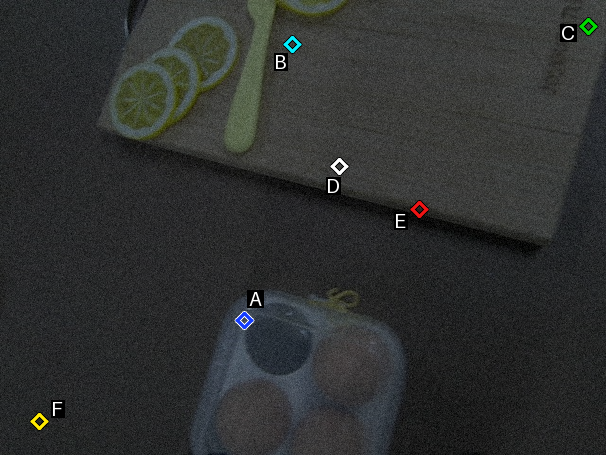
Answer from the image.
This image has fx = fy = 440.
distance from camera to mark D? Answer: Depth: 289 mm.
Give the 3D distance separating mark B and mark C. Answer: Close to 187 mm.
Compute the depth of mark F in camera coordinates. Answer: That's 332 mm.
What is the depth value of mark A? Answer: Its depth is about 267 mm.
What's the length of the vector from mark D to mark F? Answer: My estimate is 296 mm.
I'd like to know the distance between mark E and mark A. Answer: That's roughly 128 mm.
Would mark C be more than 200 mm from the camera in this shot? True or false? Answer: true
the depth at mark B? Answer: I'd say 312 mm.
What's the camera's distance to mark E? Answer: 273 mm, roughly.
